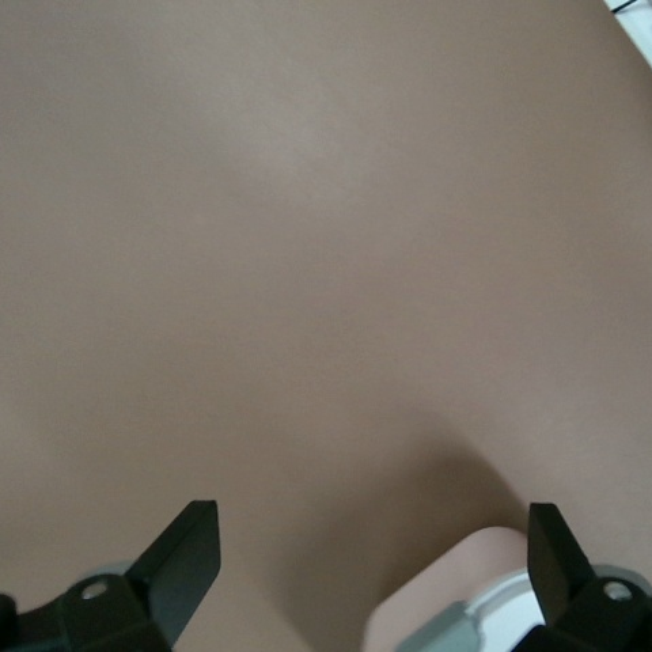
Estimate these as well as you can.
- the box @ (444,591) lateral offset (cm): right by 4.2
- the box @ (444,591) z distance from camera (cm): 43.8
